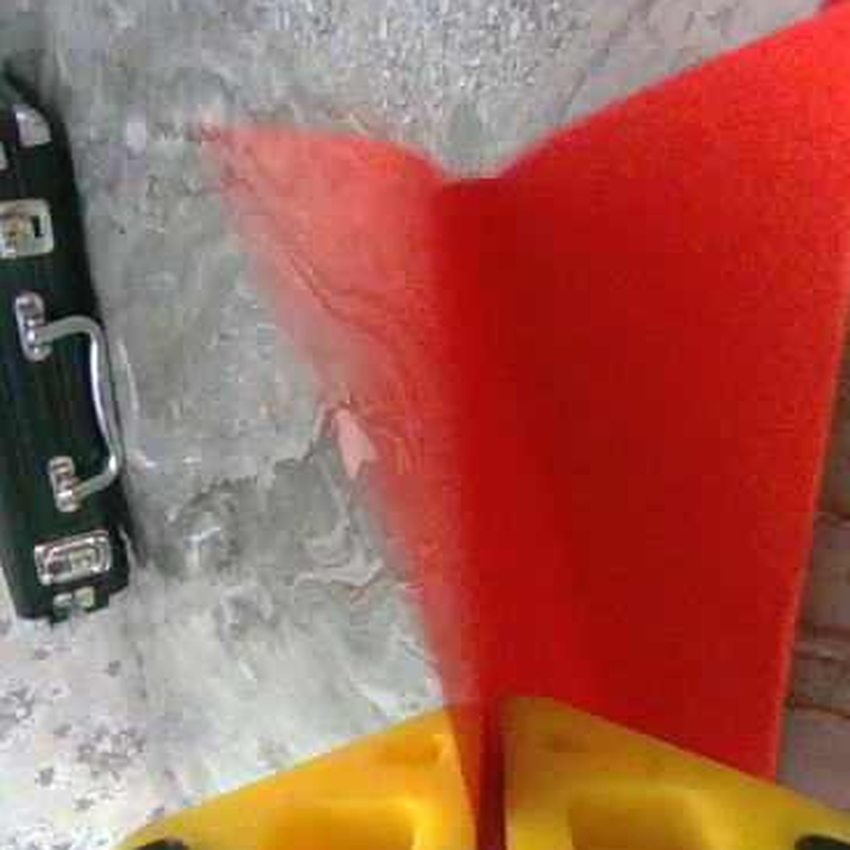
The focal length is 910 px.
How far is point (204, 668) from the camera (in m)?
0.463
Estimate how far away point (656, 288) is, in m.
0.118
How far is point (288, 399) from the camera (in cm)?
26.7
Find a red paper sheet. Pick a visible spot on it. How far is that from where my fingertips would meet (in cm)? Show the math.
Where the fingertips would meet: at (492, 744), depth ≈ 9.3 cm
Red paper sheet: at (580, 343), depth ≈ 12.8 cm
Ahead = object depth - fingertip depth = 12.8 - 9.3 = 3.5 cm
Right of the fingertips ≈ 1.3 cm
Down from the fingertips ≈ -4.4 cm
Total distance = √(ahead² + right² + down²) = √(3.5² + 1.3² + (-4.4)²) = 5.8 cm
